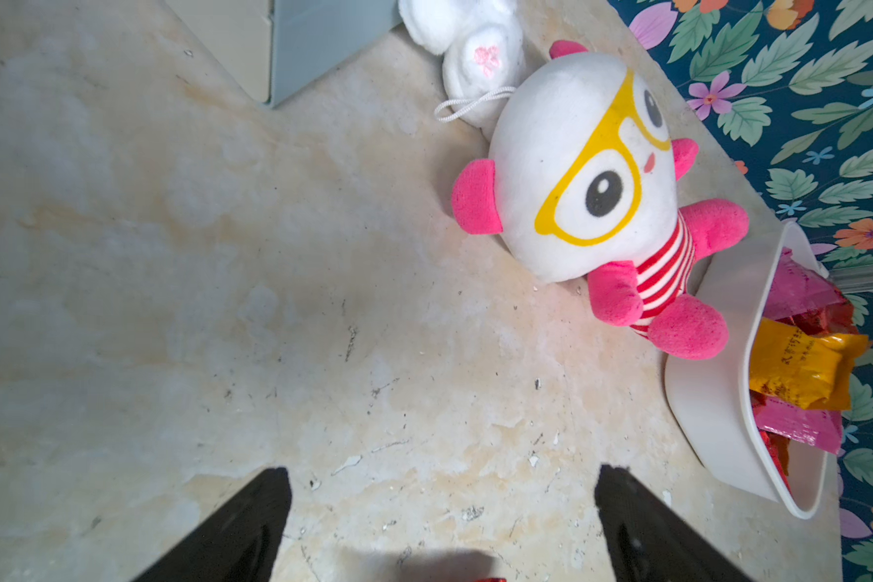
30 cm forward along the gripper axis — would that still leave it short of the orange-yellow tea bag at <801, 368>? True or false? -> False
How much do the fingers need to go left or right to get in line with the orange-yellow tea bag at <801, 368>? Reply in plain English. -> Something like 25.2 cm right.
